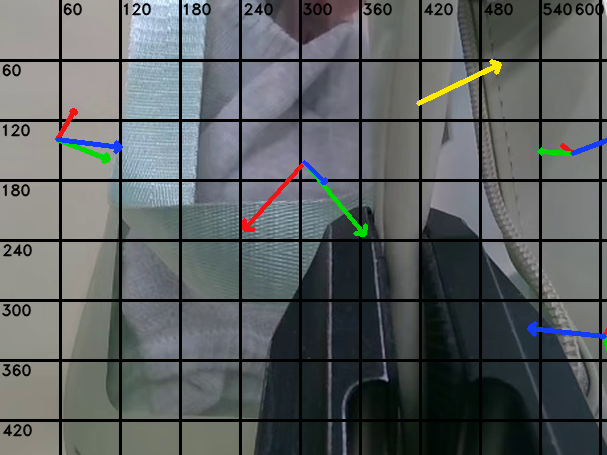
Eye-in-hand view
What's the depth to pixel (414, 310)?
About 2.8 inches.
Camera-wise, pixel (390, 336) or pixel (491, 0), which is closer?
Pixel (390, 336).
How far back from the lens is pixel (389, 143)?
About 3.2 inches.
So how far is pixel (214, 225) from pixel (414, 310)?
About 2.2 inches.
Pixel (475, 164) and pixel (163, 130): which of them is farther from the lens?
Pixel (163, 130).
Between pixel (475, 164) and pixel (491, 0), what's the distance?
About 1.5 inches.
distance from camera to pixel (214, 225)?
About 4.5 inches.
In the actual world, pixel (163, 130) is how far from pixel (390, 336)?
About 3.8 inches.
